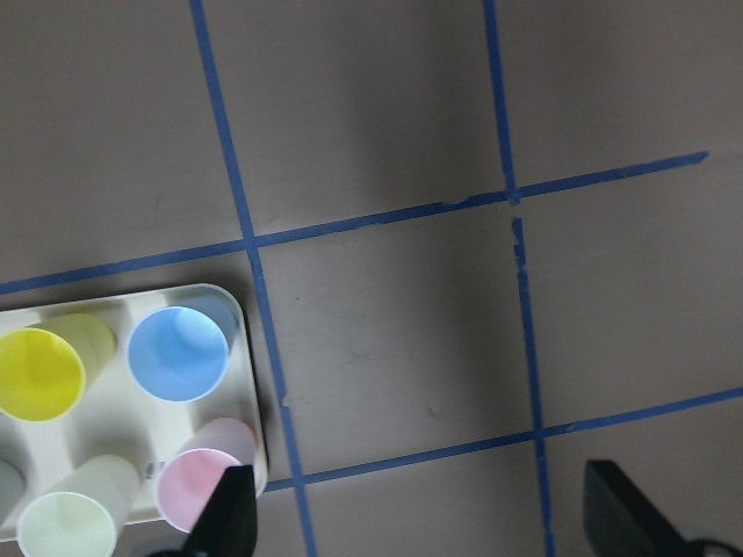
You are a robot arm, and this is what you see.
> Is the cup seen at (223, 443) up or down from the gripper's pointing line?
down
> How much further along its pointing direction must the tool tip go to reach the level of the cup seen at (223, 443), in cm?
28
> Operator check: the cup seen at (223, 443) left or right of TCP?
left
